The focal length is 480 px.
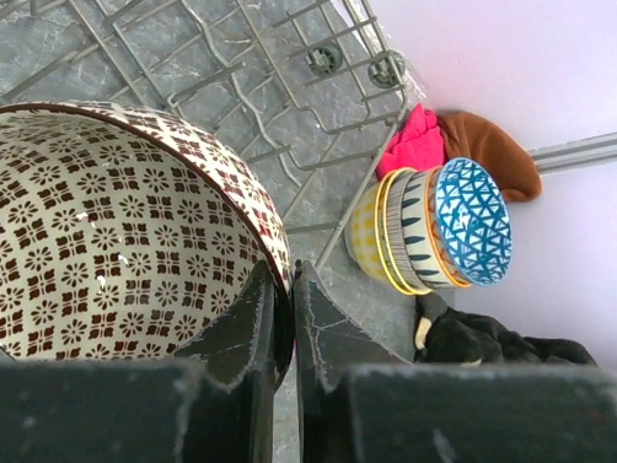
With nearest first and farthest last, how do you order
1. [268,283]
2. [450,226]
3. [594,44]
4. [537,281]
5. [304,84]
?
1. [268,283]
2. [304,84]
3. [450,226]
4. [594,44]
5. [537,281]

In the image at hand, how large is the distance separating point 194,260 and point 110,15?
0.21 metres

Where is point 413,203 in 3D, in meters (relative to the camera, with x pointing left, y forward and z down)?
(-0.089, 0.411, -0.024)

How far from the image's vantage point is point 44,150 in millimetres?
146

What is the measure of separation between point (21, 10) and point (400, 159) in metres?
0.42

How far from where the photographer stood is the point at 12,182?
15.0cm

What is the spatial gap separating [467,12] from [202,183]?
1.605 feet

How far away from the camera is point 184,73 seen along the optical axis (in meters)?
0.34

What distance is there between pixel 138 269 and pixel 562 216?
2.293 feet

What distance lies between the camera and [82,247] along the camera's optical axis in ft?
0.56

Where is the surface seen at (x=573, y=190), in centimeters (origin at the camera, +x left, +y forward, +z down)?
(-39.6, 72.6, -6.1)

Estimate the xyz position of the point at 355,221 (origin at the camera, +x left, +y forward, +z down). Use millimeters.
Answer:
(-44, 456, -9)

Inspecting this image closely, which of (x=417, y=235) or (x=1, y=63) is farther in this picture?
(x=417, y=235)

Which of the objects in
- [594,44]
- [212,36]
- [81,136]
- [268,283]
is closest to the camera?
[268,283]

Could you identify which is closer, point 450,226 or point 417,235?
point 417,235

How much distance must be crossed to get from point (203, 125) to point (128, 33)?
3.08 inches

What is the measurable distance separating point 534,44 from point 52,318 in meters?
0.59

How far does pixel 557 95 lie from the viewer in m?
0.64

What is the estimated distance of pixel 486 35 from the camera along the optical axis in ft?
1.84

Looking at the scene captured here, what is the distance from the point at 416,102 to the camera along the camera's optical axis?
0.67m

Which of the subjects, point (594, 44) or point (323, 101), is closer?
point (323, 101)

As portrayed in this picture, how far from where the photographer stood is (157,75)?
317 millimetres

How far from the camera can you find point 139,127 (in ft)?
0.37
